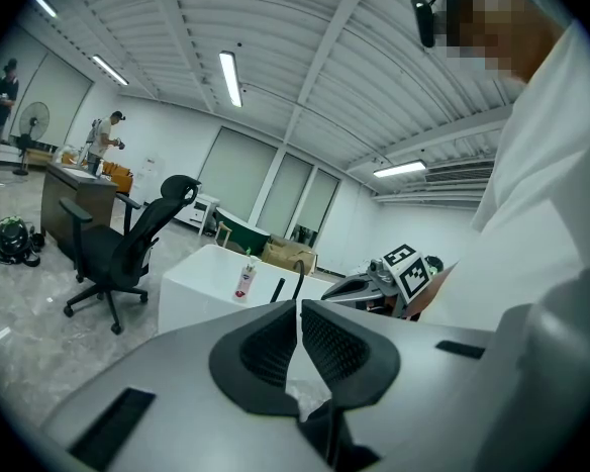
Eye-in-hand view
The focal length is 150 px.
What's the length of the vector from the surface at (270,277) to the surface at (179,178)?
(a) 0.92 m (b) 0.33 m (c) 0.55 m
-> (a)
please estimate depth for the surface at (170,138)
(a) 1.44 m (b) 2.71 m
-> (b)
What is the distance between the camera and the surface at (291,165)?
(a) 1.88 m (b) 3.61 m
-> (b)
